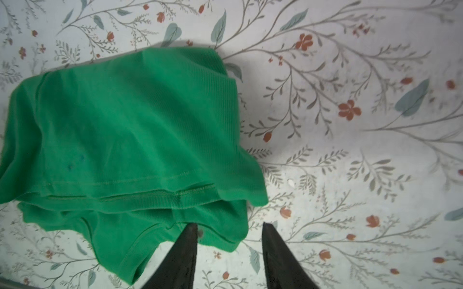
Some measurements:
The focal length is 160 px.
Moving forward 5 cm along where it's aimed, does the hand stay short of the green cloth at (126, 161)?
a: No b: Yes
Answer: b
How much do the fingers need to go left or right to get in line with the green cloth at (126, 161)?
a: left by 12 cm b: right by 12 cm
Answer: a
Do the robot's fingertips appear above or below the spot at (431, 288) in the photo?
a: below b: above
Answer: b
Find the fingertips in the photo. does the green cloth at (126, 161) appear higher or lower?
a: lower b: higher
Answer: b
